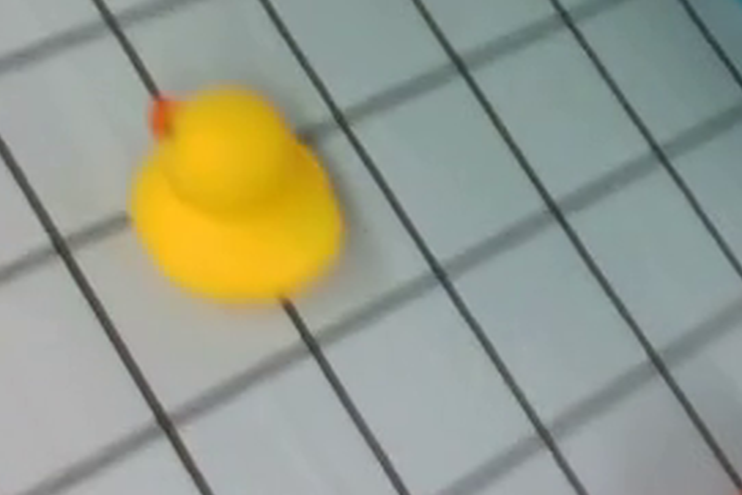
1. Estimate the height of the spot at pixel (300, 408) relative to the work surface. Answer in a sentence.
It's 0.0 centimetres up.
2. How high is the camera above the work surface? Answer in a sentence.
It's 36.3 centimetres up.
